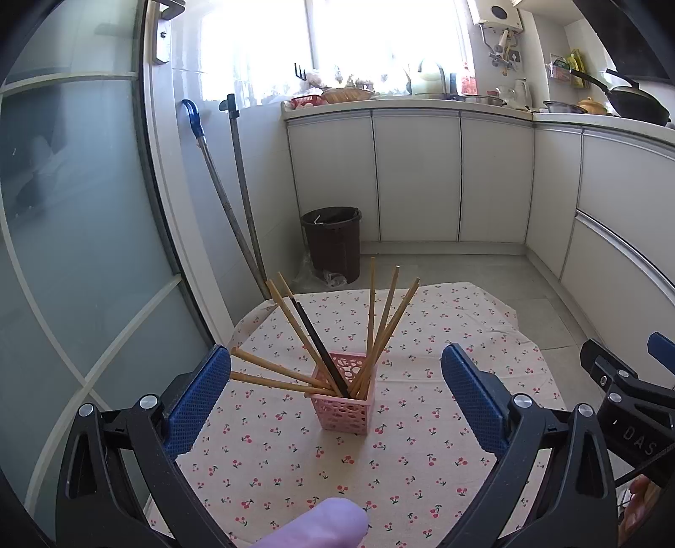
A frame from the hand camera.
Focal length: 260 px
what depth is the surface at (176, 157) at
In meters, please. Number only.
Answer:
0.354
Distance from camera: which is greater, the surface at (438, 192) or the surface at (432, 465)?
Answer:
surface at (438, 192)
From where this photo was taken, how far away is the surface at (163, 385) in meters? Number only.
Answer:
0.326
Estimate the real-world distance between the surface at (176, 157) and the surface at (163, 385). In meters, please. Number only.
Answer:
0.386
